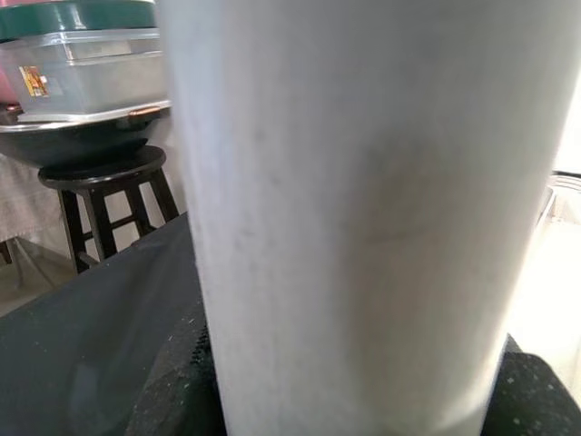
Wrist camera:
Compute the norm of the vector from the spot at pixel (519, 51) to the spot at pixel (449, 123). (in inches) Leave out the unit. 0.4
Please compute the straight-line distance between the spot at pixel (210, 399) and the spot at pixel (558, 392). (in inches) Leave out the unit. 2.3
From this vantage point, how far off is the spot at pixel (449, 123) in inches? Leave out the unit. 1.7
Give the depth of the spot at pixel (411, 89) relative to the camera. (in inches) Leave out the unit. 1.6
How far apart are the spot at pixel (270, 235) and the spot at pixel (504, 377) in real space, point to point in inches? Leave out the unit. 1.9
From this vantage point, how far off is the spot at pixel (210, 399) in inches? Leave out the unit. 2.5
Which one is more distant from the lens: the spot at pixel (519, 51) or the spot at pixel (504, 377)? spot at pixel (504, 377)
